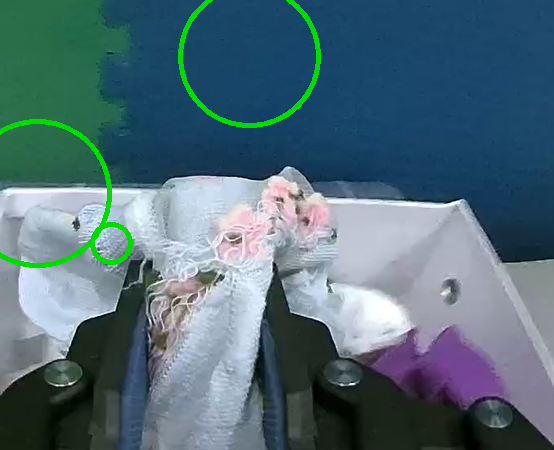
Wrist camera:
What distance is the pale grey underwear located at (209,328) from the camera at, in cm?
10.6

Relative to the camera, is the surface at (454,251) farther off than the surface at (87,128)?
no

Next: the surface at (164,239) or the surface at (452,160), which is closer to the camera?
surface at (164,239)

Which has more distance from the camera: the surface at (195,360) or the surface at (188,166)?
surface at (188,166)

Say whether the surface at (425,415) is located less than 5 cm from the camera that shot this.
no

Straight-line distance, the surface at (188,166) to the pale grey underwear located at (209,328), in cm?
37.0

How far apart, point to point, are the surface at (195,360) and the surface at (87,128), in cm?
38.0

